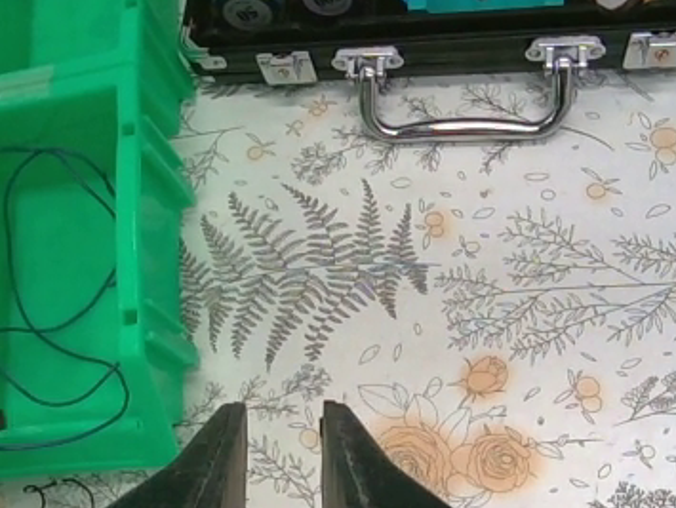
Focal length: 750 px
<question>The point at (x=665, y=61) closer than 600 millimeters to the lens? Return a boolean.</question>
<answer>True</answer>
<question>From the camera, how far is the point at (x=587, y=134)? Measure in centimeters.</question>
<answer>38.6</answer>
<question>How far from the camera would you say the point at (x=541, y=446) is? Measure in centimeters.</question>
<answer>33.3</answer>
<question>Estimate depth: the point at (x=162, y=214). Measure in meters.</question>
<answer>0.365</answer>
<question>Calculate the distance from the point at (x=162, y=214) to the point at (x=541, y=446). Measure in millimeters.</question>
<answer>208</answer>
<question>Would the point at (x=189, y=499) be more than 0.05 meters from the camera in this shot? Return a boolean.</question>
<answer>True</answer>
